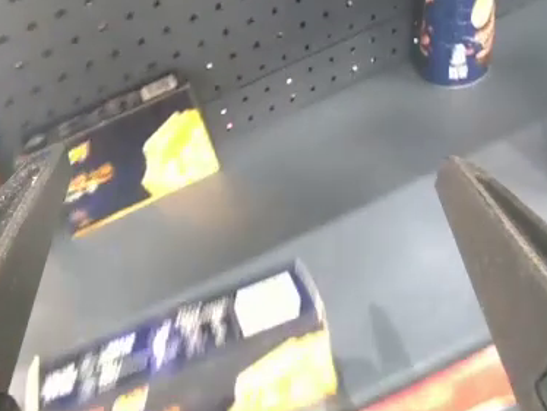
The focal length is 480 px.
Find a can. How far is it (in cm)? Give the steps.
Location: (454, 41)
Edge pixels: (421, 3), (495, 8)
Span in pixels = √((495 - 421)² + (8 - 3)²) = 74 px
Actual span ≈ 6.4 cm
Depth = focal length · actual span / span in pixels = 480 · 6.4 / 74 = 41.5 cm
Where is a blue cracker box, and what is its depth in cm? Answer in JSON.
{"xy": [220, 366], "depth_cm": 22.9}
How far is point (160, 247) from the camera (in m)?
0.424
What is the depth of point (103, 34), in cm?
38.3
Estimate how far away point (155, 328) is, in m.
0.236
